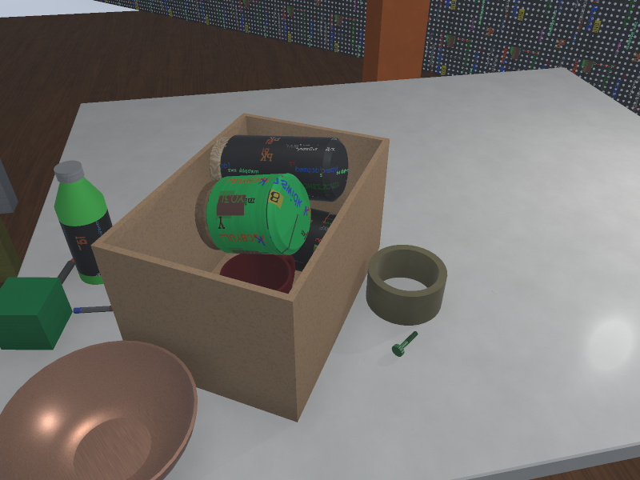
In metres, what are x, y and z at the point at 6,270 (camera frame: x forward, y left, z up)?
(1.831, 1.082, -0.104)

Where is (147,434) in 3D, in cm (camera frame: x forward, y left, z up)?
(51.6, 16.8, -19.0)

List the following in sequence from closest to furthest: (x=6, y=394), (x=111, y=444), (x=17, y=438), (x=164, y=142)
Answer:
(x=17, y=438) → (x=111, y=444) → (x=6, y=394) → (x=164, y=142)

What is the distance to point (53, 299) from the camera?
0.603 meters

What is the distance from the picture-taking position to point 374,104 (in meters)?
1.132

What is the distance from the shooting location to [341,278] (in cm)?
57.0

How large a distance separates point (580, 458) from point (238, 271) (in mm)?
391

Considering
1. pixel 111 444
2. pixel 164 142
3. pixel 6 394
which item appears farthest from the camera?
pixel 164 142

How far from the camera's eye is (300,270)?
2.229 ft

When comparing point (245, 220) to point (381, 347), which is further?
point (381, 347)

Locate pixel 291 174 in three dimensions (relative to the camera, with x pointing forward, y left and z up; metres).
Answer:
(0.548, 0.029, 0.067)

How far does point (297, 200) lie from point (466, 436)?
28.9 cm

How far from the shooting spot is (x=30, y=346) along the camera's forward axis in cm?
60.0

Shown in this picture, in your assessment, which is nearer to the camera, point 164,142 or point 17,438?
point 17,438

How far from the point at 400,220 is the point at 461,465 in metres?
0.389

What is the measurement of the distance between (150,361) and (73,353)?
0.074 metres

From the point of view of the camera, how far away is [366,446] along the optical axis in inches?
20.16

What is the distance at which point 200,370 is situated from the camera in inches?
21.32

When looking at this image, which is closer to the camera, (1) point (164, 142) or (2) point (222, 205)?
(2) point (222, 205)

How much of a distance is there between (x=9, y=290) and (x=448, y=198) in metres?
0.624

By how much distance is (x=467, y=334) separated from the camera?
0.625 m

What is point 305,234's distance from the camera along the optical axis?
56.5 cm

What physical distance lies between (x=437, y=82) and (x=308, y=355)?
904 mm
